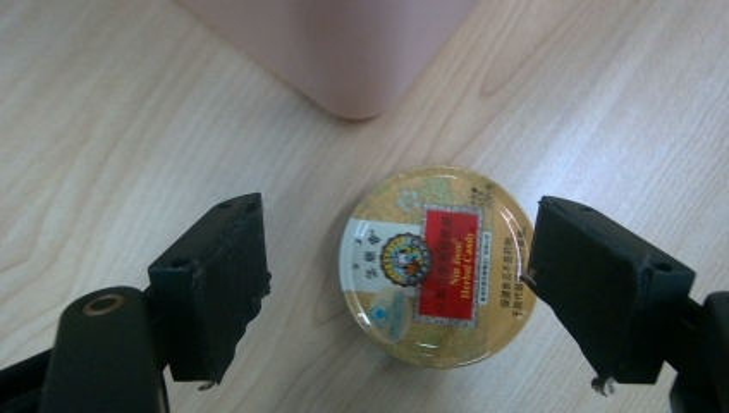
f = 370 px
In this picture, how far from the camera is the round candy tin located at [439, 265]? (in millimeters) Approximately 129 millimetres.
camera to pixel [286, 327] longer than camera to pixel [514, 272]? Yes.
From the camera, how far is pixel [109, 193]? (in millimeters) About 162 millimetres.
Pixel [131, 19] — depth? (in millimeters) Around 172 millimetres.
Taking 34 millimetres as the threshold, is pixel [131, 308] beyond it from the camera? Yes.
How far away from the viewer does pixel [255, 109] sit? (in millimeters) 164 millimetres or so.
